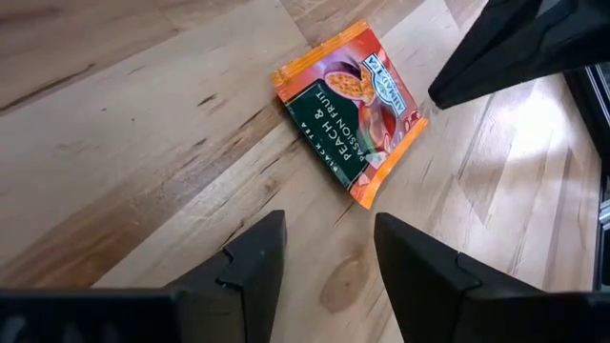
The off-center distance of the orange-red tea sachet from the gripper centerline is 0.9cm to the right.
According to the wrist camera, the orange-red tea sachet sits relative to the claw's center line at 3.8cm up.
